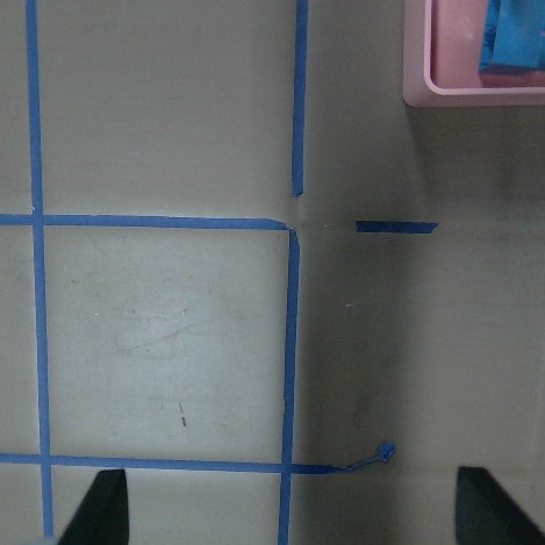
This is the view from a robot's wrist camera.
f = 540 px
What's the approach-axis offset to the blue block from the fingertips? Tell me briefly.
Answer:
Approximately 30.3 centimetres.
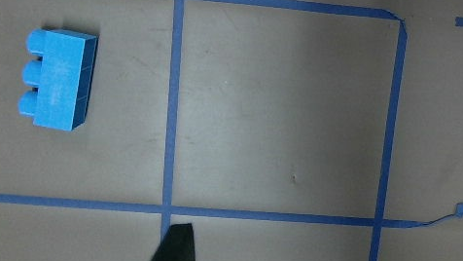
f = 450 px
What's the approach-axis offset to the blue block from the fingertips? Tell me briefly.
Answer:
Approximately 28.5 centimetres.
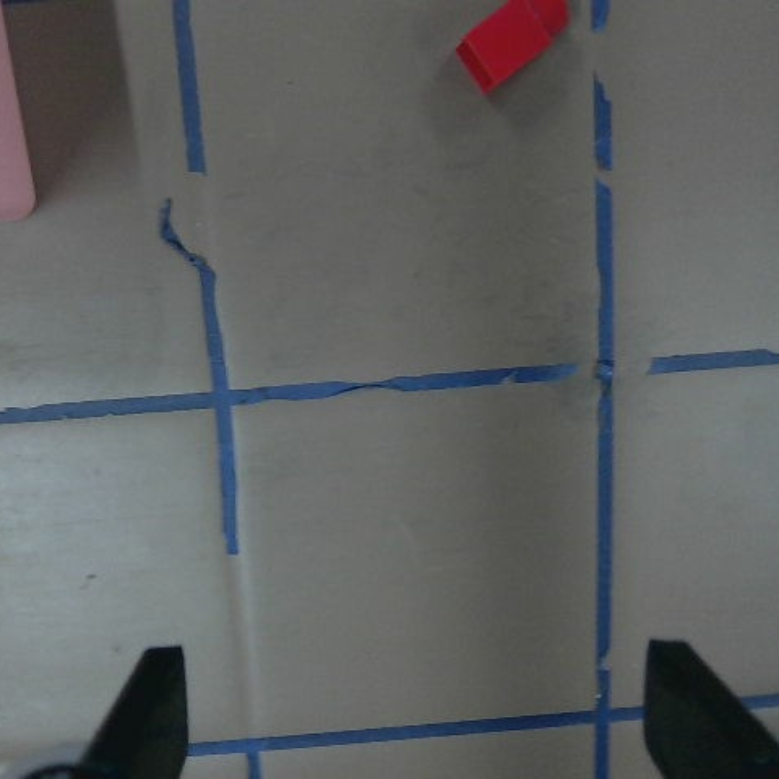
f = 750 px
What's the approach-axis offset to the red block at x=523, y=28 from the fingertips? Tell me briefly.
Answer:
Approximately 26.5 centimetres.
